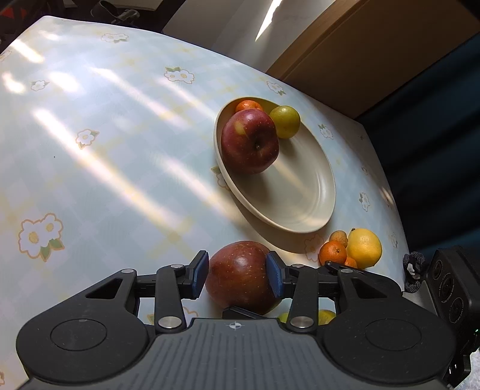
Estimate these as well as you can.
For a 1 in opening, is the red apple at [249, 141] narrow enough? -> No
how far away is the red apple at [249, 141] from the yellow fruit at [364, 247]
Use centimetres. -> About 21.8 cm
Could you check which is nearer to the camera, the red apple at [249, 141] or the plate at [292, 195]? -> The red apple
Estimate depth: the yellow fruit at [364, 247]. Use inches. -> About 10.8 in
